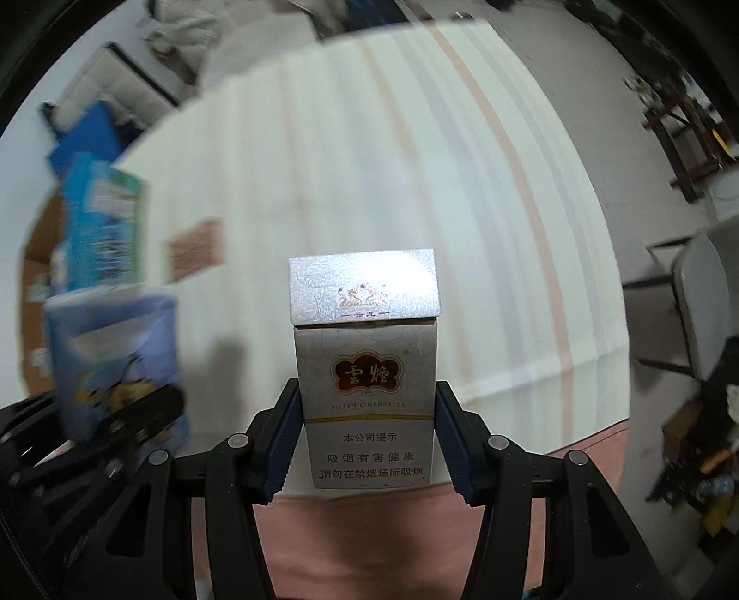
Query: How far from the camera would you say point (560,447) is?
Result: 19.7 cm
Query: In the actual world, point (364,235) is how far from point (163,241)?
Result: 23.6 cm
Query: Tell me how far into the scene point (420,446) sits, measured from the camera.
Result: 11.4 cm
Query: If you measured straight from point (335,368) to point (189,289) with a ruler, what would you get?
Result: 22.4 cm
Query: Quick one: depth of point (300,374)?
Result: 11.1 cm
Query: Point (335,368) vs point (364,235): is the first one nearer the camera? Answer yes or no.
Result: Yes
